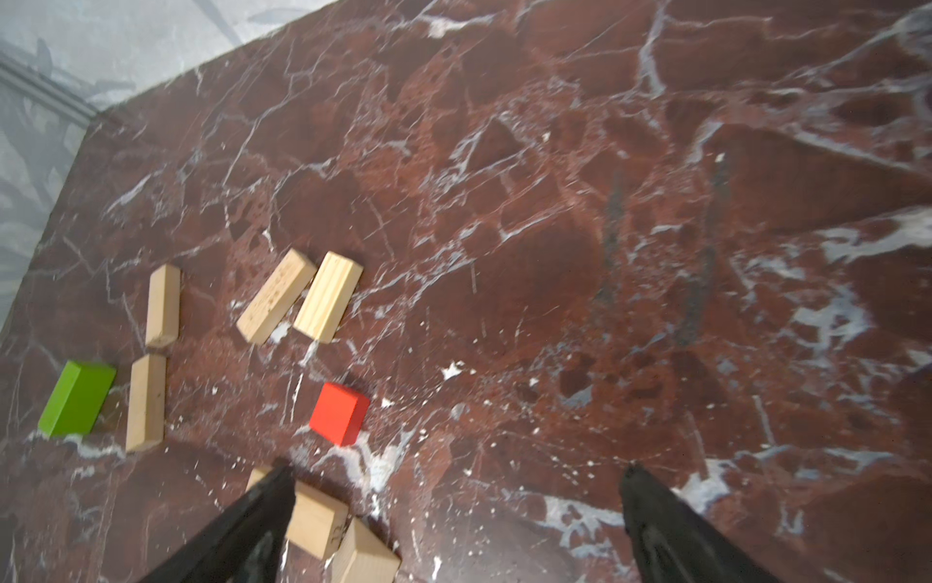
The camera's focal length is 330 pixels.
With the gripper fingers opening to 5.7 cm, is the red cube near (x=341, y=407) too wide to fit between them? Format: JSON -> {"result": false}
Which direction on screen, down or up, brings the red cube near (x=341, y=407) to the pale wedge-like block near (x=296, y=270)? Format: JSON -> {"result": "up"}
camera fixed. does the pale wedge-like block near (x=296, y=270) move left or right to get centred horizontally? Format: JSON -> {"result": "right"}
